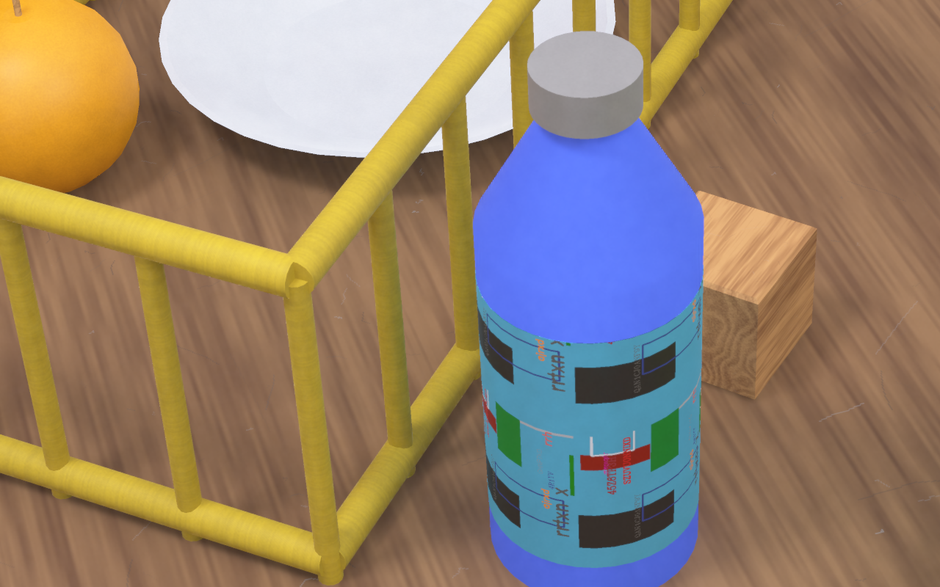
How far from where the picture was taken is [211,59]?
0.923 m

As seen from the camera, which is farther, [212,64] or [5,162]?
[212,64]

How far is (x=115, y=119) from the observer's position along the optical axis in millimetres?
859

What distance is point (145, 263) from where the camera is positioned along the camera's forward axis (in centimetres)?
68.1

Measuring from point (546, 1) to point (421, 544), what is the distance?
0.276 meters

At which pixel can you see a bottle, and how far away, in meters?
[590, 331], 0.656 meters

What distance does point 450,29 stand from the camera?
94.8cm

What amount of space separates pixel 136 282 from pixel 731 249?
0.683ft

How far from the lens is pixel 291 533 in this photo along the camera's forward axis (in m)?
0.733

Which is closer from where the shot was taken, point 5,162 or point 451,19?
point 5,162

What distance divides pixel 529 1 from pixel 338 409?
14.5 centimetres

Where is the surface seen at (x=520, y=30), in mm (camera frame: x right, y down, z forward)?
(16, -81, 766)

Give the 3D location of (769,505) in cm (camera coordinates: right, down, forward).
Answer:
(9.1, 6.5, 75.2)

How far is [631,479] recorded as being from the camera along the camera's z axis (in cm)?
69.4

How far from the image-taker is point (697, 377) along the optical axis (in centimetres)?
69.4

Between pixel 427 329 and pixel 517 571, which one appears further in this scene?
pixel 427 329

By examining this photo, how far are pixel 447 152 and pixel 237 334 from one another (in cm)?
12.2

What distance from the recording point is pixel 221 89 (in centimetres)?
90.8
